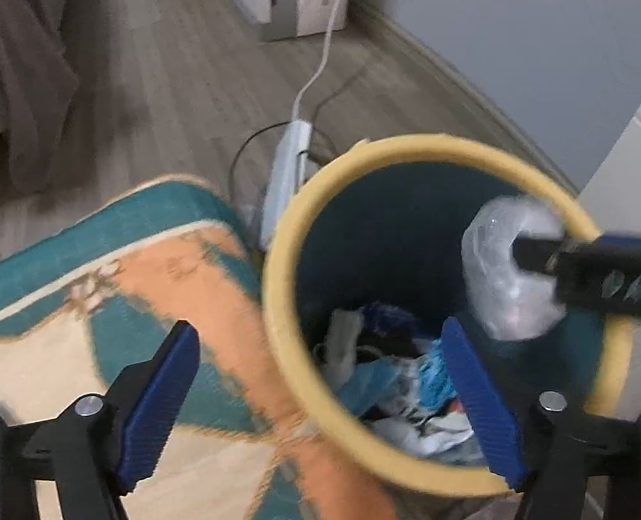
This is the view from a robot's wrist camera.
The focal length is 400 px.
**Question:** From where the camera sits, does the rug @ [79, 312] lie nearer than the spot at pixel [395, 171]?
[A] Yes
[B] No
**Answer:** [A]

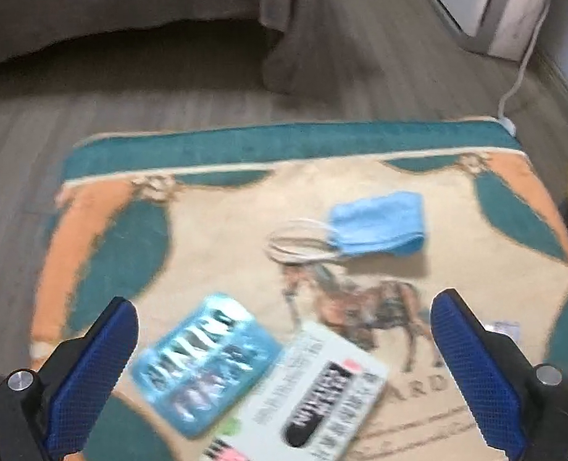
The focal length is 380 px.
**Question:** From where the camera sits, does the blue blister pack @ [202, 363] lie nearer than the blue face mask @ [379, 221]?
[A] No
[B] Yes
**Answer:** [B]

